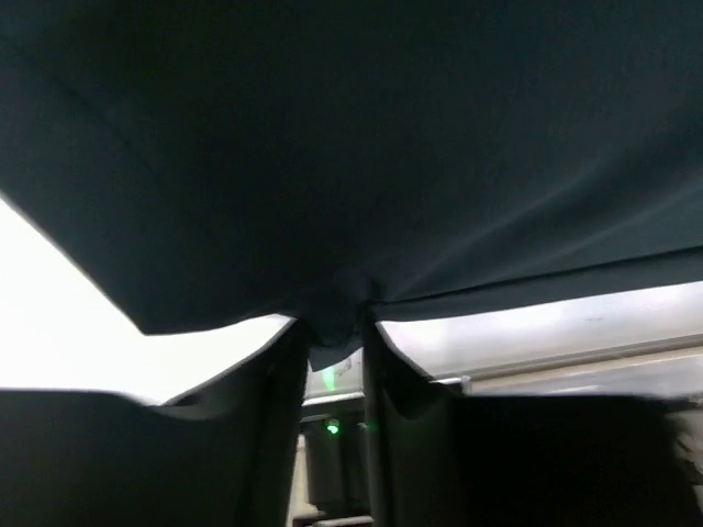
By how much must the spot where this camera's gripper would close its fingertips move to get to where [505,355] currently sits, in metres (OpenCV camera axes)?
(0.097, 0.035, 0.105)

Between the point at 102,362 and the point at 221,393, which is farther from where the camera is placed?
the point at 102,362

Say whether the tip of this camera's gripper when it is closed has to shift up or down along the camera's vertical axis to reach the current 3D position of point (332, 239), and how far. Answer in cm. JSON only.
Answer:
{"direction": "up", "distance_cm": 2.3}

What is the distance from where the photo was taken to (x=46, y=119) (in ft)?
0.216

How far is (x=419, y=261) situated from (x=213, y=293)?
0.055 meters

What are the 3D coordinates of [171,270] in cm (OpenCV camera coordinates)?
(-4.2, 0.1, 10.1)

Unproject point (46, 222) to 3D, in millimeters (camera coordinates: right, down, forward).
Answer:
(-57, -8, 80)

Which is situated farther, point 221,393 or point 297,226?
point 297,226

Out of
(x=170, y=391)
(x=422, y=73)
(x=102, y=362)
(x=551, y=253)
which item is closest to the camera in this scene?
(x=422, y=73)

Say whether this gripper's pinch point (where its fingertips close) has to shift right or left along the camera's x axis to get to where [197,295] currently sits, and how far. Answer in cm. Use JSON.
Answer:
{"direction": "left", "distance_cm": 3.3}

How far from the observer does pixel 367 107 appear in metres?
0.072

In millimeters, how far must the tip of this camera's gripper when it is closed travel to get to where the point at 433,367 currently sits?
134

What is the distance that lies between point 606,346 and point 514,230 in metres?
0.203

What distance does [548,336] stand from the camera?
223mm

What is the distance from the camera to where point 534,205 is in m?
0.101

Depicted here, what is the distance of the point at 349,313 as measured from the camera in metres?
0.143

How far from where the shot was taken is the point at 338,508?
30.4 centimetres

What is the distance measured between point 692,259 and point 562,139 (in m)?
0.094

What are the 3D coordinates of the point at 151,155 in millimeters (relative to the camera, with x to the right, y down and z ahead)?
(-35, -20, 75)

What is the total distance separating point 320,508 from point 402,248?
0.265m

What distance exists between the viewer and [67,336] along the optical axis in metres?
0.143

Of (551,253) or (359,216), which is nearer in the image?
(359,216)

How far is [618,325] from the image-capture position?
0.221 metres

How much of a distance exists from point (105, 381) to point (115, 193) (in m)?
0.160

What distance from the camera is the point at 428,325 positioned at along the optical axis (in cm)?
17.8

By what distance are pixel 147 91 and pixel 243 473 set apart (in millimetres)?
57

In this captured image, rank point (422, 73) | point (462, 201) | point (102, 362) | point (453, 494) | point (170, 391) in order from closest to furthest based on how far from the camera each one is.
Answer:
1. point (453, 494)
2. point (422, 73)
3. point (462, 201)
4. point (102, 362)
5. point (170, 391)
